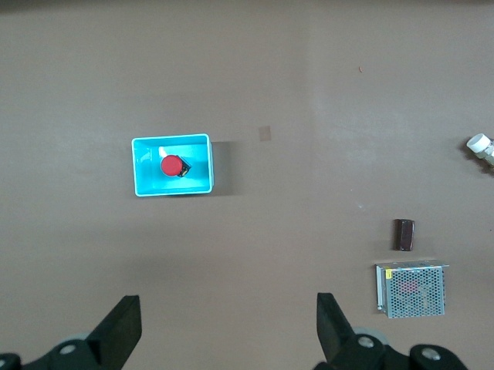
The red cap width?
~3.8 centimeters
what is distance of the red cap to the camera
~53.9 centimeters
